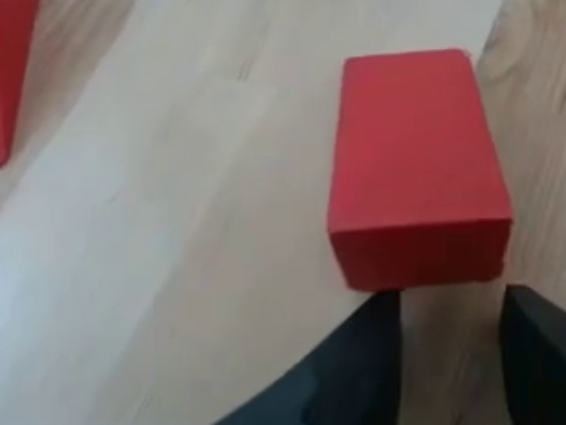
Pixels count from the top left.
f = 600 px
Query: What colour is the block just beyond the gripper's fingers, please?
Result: It is red.
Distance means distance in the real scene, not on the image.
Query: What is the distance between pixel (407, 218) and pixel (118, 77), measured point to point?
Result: about 0.103 meters
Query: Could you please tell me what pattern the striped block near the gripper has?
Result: It isn't striped; it's plain.
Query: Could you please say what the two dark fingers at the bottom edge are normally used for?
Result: They are normally used for grasping and holding objects.
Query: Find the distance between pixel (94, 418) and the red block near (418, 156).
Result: about 0.077 meters
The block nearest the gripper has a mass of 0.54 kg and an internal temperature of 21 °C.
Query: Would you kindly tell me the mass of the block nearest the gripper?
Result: The block nearest the gripper has a mass of 0.54 kg.
